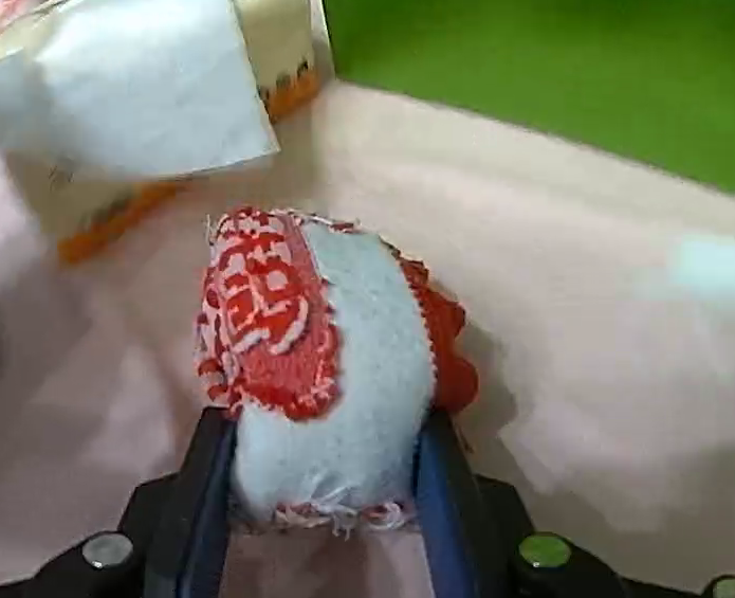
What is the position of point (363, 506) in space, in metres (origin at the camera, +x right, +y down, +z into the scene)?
(0.000, 0.035, 0.106)

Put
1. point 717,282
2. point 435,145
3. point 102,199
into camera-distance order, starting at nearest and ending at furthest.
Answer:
point 717,282, point 102,199, point 435,145

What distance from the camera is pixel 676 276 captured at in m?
0.164

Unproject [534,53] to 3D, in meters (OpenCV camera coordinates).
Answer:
(0.051, -0.074, 0.182)

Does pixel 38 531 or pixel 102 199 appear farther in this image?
pixel 102 199

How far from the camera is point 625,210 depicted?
0.181 m

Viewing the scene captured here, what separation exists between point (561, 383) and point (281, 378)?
0.247 ft

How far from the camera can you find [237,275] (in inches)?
4.49

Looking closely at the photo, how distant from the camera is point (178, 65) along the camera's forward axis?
0.572 ft

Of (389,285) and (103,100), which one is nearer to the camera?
(389,285)

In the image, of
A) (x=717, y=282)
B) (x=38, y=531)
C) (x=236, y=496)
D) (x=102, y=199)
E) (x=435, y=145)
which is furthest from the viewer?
(x=435, y=145)

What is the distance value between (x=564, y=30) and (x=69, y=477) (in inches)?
7.01

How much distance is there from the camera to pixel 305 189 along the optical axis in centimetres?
19.8

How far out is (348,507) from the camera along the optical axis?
10.5cm

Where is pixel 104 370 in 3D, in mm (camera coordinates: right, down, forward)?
(-68, 19, 158)

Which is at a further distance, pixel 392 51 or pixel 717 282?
pixel 392 51

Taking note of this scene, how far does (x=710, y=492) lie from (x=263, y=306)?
10.5cm

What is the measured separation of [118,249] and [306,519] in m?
0.118

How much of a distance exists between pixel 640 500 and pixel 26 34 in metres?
0.221

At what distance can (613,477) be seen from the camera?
0.131 metres

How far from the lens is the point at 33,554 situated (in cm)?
12.6

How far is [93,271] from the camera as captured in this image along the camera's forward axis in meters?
0.183

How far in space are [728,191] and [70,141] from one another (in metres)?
0.193
